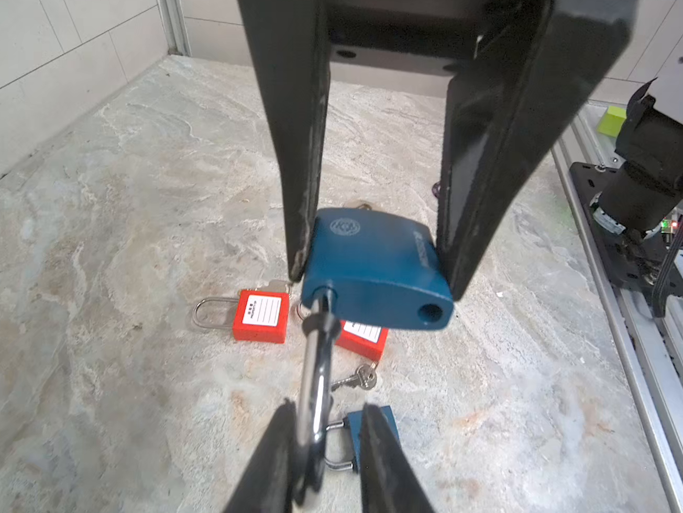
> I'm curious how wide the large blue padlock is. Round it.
About 4 centimetres
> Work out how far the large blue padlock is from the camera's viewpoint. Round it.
About 10 centimetres
